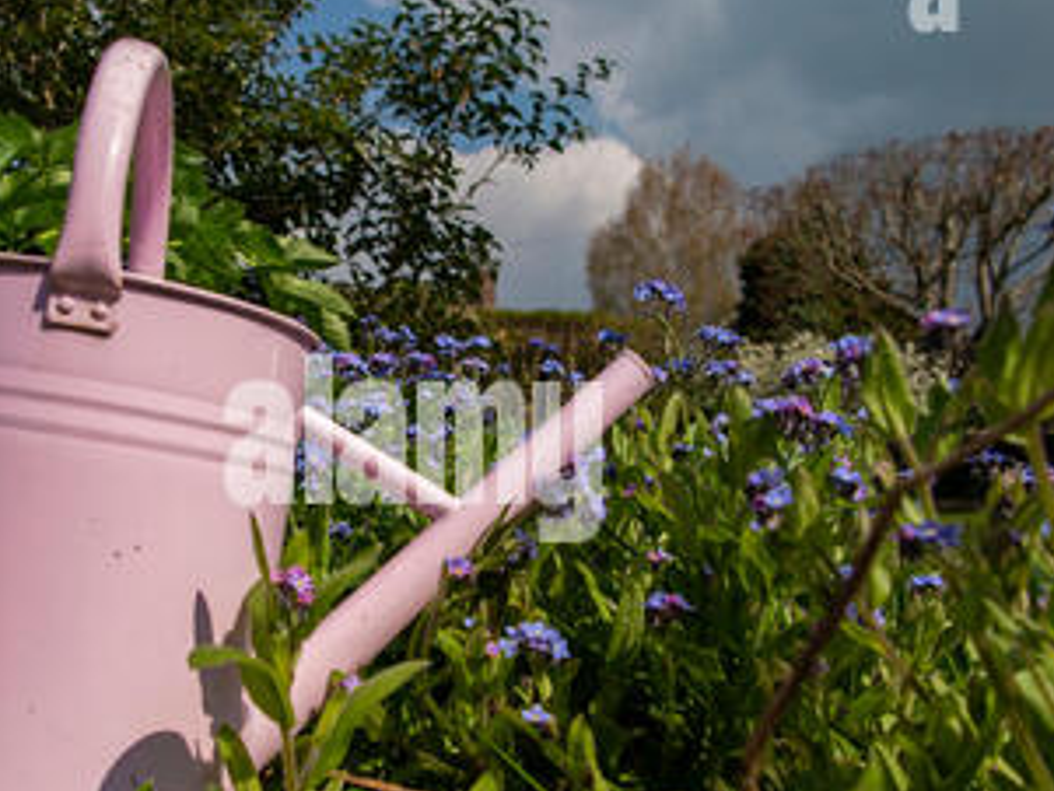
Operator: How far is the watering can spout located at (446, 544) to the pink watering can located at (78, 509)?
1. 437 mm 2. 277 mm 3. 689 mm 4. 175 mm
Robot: 4
